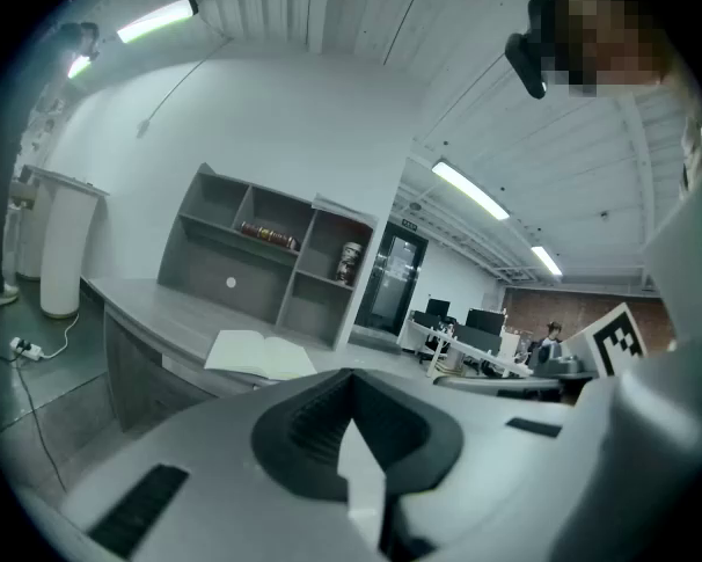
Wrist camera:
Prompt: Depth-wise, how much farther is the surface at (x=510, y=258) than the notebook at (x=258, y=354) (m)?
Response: Around 2.738m.

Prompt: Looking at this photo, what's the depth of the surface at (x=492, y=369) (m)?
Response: Around 1.972m.

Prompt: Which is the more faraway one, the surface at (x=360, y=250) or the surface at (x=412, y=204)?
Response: The surface at (x=412, y=204).

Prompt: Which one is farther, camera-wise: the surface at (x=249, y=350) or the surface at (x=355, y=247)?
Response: The surface at (x=355, y=247).

